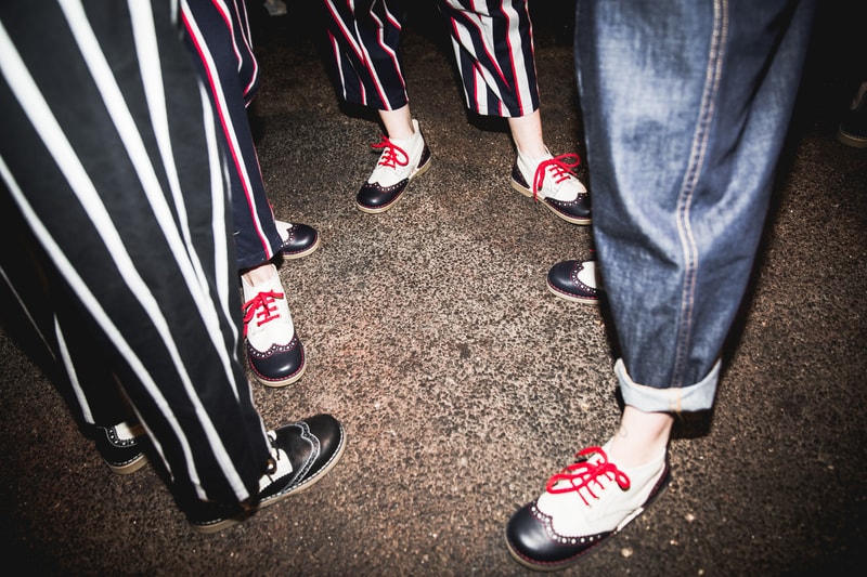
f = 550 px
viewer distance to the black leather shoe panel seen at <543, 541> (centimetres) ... 67.7
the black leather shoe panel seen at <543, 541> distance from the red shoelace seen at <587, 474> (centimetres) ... 9.9
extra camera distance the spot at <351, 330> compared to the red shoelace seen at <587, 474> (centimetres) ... 26.7
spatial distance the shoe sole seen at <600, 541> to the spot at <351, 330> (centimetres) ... 50.9
